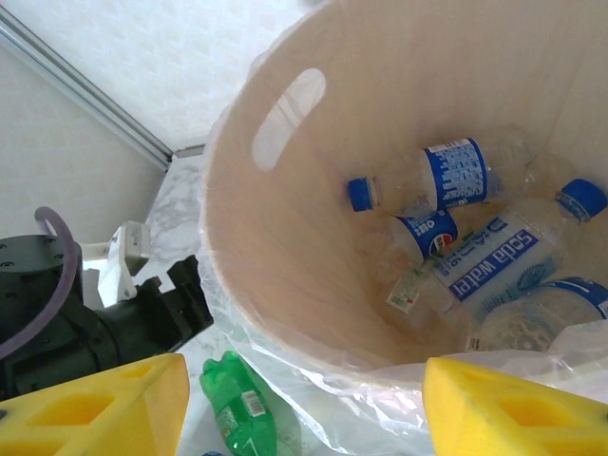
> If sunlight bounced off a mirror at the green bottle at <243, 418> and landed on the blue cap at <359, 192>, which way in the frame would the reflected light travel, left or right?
right
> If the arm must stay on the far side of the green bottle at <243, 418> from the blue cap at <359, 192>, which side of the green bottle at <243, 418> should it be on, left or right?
left
